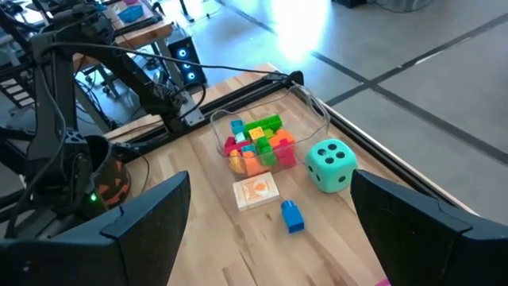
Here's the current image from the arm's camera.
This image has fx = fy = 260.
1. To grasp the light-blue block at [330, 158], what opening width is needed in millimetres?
102 millimetres
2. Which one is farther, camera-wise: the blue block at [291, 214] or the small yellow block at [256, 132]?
the small yellow block
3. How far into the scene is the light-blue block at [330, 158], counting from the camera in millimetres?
512 millimetres
